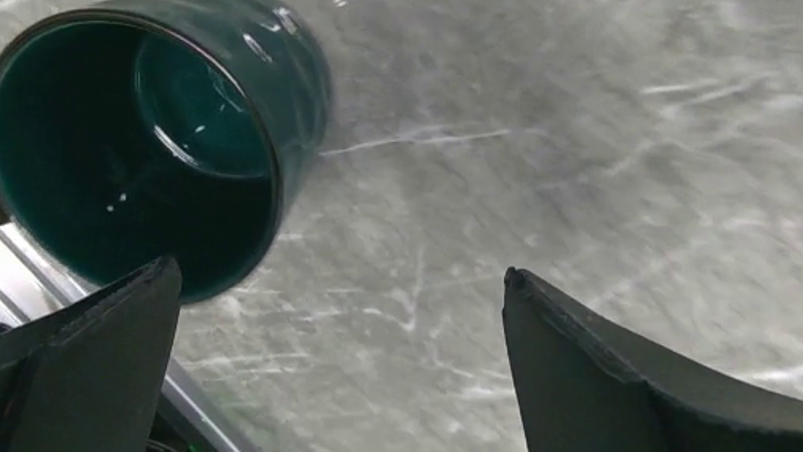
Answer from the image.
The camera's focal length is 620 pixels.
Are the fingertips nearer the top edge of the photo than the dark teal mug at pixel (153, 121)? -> No.
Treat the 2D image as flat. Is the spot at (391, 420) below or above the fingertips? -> In the 2D image, the spot at (391, 420) is below the fingertips.
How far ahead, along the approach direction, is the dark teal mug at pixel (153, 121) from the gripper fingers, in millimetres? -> It's 102 millimetres.
